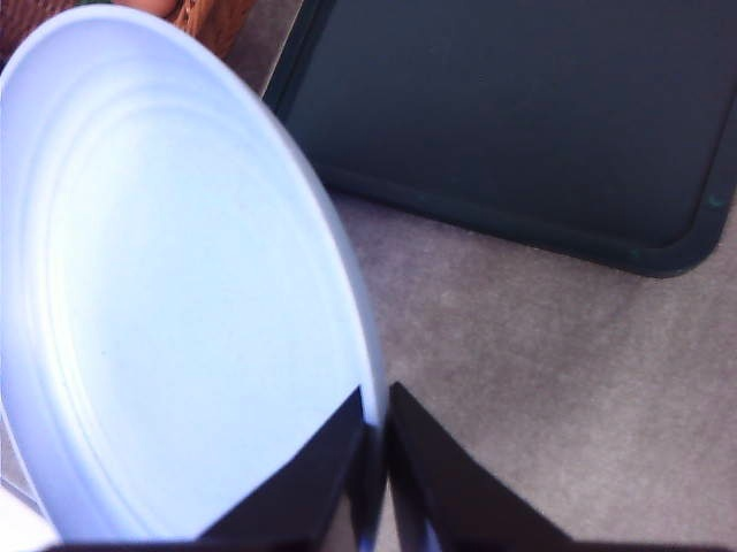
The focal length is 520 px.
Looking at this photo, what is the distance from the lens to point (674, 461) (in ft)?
0.735

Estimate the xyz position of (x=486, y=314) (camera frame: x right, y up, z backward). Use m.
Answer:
(0.056, -0.021, -0.266)

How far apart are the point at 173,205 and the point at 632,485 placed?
218 mm

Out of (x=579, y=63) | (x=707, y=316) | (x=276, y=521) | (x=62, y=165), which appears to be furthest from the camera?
(x=579, y=63)

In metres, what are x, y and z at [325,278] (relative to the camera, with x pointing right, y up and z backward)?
(-0.013, -0.001, -0.132)

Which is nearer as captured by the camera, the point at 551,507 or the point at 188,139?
the point at 188,139

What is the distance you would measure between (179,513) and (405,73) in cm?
25.8

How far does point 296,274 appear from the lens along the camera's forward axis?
0.137 m

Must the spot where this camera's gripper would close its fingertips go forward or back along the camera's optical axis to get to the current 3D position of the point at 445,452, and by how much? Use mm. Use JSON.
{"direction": "back", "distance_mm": 36}

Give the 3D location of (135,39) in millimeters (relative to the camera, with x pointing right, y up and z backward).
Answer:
(-64, 62, -138)

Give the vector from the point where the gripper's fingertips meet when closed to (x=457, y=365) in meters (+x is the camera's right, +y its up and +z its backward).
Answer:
(0.040, -0.017, -0.141)

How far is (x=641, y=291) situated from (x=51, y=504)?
0.857ft

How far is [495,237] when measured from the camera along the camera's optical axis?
0.897 ft

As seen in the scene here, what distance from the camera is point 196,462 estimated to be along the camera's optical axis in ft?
0.551

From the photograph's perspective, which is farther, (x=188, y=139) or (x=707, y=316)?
(x=707, y=316)

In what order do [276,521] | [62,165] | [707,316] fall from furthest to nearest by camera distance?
[707,316] > [62,165] > [276,521]

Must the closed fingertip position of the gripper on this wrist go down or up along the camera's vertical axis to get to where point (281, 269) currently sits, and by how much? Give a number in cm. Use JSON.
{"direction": "up", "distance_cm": 3.1}

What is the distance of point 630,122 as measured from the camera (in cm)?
26.0

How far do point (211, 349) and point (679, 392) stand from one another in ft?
0.652

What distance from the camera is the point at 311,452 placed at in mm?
87

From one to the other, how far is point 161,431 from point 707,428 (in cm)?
22.0

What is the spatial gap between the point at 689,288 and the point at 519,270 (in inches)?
2.95

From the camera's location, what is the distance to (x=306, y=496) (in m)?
0.075

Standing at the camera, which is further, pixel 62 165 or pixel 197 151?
pixel 62 165

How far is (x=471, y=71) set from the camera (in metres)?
0.297

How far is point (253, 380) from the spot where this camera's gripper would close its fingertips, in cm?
4.5

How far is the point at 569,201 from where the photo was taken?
261 mm
